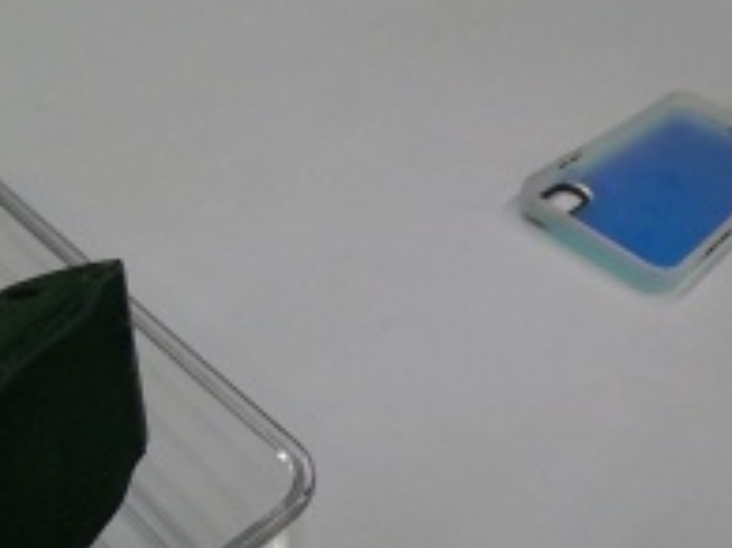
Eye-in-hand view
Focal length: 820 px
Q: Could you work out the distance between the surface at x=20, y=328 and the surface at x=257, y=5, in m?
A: 0.406 m
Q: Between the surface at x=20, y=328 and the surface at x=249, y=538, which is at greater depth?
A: the surface at x=249, y=538
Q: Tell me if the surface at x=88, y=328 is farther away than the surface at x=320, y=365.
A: no
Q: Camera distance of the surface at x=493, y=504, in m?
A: 0.224 m
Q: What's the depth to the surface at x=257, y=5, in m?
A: 0.456 m
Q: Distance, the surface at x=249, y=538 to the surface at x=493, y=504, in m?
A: 0.108 m
